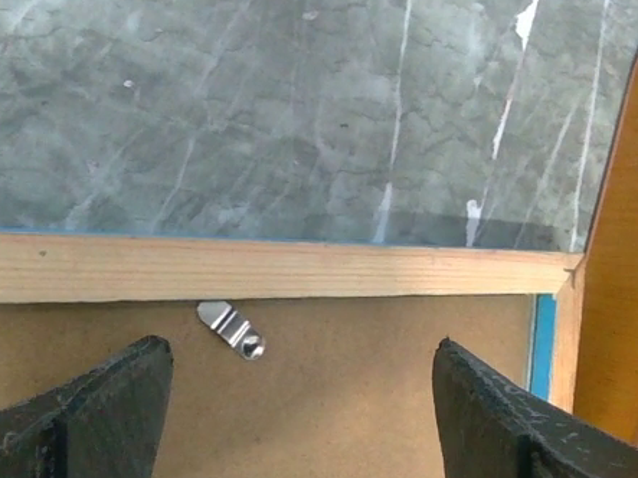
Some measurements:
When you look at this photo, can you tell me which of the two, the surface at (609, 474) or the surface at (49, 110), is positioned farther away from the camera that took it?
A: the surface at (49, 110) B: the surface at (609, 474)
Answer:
A
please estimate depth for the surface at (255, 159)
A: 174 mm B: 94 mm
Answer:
A
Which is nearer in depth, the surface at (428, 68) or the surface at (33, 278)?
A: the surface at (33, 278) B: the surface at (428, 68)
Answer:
A
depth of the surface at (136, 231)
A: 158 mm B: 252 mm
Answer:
A
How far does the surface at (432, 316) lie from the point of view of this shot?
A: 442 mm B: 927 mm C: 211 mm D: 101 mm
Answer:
C
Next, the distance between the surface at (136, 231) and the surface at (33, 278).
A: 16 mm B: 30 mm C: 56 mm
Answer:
B
